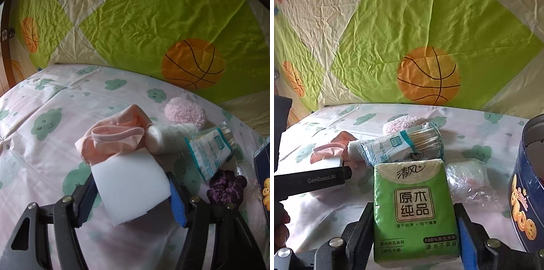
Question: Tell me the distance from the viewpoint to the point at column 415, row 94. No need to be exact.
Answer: 43 centimeters.

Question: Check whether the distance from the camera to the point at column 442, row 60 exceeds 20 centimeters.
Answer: Yep.

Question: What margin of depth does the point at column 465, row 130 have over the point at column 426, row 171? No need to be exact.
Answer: 22 centimeters.

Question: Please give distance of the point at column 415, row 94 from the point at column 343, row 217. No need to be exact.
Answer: 32 centimeters.

